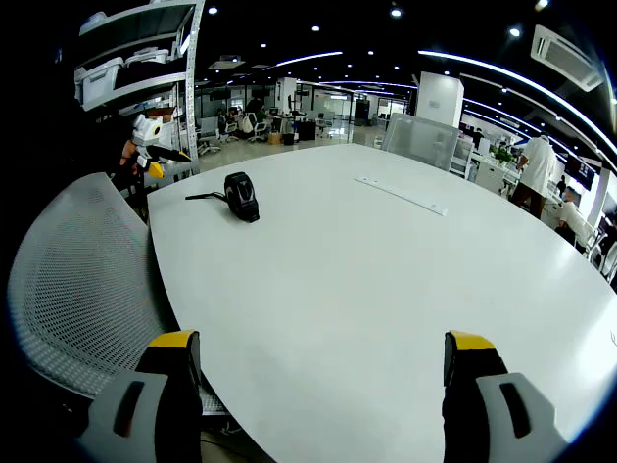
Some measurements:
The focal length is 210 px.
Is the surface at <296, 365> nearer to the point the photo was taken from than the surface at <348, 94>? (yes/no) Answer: yes
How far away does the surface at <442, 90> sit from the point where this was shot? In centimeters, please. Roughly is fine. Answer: 333 cm
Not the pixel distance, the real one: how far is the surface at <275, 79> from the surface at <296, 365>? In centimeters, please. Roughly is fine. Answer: 741 cm
